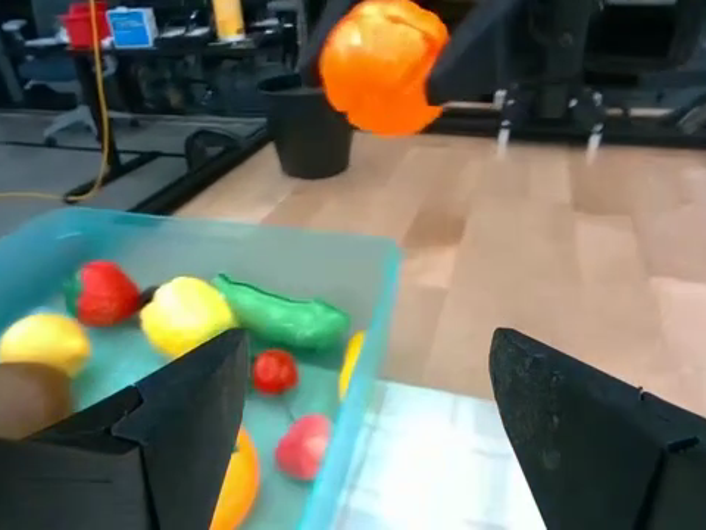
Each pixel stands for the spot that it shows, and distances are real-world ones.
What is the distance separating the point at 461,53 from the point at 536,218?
32.1cm

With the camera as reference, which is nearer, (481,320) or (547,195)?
(481,320)

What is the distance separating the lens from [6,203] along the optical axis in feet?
8.68

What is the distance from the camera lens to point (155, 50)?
2050 mm

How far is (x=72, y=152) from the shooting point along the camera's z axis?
3380mm

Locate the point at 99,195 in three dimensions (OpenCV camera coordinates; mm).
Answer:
(-1472, -405, 2677)

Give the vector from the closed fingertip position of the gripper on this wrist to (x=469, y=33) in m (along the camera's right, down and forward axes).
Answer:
(0.036, -0.100, 0.056)

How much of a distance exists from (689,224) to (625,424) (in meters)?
0.46

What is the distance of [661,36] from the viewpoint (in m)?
0.20

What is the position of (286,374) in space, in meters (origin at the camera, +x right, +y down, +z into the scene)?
(-0.037, 0.060, 0.260)

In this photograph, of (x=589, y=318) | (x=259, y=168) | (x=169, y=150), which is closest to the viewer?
(x=589, y=318)

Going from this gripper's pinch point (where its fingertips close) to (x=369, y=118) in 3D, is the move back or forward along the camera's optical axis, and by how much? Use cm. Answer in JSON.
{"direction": "forward", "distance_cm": 7.4}

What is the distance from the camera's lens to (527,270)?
378mm

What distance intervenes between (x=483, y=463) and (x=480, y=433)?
0.055 feet

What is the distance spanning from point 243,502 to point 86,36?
8.452 feet

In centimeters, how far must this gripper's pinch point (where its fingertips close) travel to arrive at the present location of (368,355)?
10.2

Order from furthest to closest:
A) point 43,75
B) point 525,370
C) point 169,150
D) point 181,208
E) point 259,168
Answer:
point 43,75 → point 169,150 → point 259,168 → point 181,208 → point 525,370

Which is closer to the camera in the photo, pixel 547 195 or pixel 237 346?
pixel 237 346

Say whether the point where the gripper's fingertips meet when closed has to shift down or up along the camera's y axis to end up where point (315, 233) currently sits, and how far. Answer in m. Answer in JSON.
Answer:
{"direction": "up", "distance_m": 0.039}

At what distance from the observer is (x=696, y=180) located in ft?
1.69

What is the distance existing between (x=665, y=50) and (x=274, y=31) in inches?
81.56

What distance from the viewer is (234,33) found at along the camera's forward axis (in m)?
2.01

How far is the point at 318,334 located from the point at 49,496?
0.24 m

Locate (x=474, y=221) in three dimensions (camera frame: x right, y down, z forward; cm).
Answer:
(11.2, -4.0, 45.1)

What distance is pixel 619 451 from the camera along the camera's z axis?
66 millimetres

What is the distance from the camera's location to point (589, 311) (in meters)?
0.33

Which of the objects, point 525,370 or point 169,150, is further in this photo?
point 169,150
